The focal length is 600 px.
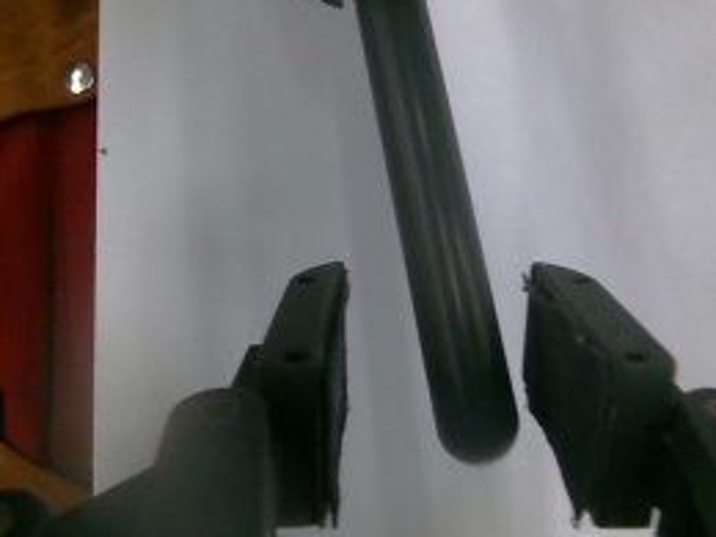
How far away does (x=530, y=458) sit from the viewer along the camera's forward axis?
157 mm

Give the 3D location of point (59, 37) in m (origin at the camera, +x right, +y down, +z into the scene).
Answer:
(-0.121, -0.094, 0.247)

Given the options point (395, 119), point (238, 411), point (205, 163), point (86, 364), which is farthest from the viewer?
point (86, 364)

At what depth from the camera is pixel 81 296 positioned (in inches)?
9.62

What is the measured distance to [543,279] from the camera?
0.305 ft

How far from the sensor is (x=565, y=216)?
15.7 cm

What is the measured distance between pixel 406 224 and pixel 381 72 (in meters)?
0.025

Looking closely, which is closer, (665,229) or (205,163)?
(665,229)

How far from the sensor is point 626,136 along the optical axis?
15.5 cm

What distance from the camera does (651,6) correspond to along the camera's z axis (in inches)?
6.07

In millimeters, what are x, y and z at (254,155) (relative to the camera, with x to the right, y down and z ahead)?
(-30, -33, 175)

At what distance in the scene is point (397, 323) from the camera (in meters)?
0.165

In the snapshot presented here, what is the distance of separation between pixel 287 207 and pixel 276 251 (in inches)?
0.51

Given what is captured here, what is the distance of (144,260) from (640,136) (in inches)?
5.65

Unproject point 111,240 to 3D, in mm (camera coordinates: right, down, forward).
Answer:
(-74, -8, 182)

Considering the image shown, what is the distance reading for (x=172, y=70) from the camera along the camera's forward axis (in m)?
0.180

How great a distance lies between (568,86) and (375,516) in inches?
5.06

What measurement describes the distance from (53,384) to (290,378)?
0.209 metres

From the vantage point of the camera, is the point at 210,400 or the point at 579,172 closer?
the point at 210,400

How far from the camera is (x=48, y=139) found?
9.73 inches

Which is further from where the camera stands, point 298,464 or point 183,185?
point 183,185

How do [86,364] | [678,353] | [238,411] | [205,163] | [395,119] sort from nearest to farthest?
1. [238,411]
2. [395,119]
3. [678,353]
4. [205,163]
5. [86,364]

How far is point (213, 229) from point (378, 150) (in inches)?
2.10
